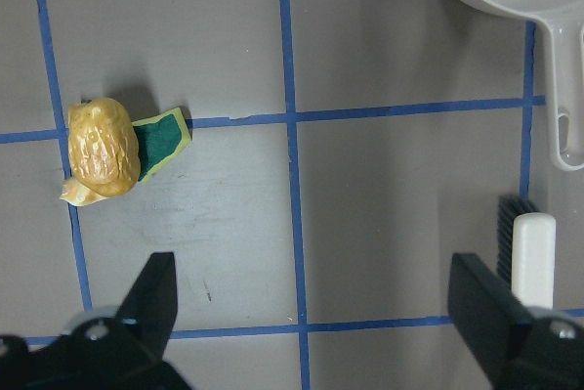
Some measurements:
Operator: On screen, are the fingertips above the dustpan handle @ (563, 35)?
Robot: No.
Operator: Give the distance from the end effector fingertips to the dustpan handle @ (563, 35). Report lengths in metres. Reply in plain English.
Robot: The separation between the fingertips and the dustpan handle @ (563, 35) measures 0.344 m.
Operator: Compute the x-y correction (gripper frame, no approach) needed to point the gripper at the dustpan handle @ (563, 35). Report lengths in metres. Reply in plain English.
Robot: In the gripper's own frame, pointing the fingers straight at the dustpan handle @ (563, 35) calls for a shift of 0.220 m to the right and 0.089 m up.
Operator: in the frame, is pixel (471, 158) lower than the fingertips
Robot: No.
